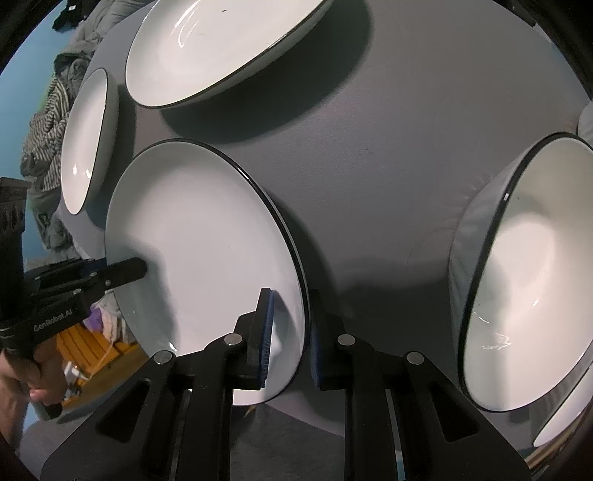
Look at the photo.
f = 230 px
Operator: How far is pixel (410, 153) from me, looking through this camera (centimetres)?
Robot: Depth: 9.1cm.
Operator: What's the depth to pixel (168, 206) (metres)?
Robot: It's roughly 0.132m from the lens.
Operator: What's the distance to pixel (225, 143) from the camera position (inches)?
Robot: Approximately 4.9in.
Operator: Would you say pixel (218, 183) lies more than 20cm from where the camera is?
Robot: no
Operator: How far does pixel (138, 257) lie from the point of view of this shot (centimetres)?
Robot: Estimated at 14.9cm.
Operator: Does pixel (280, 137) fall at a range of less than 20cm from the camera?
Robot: yes
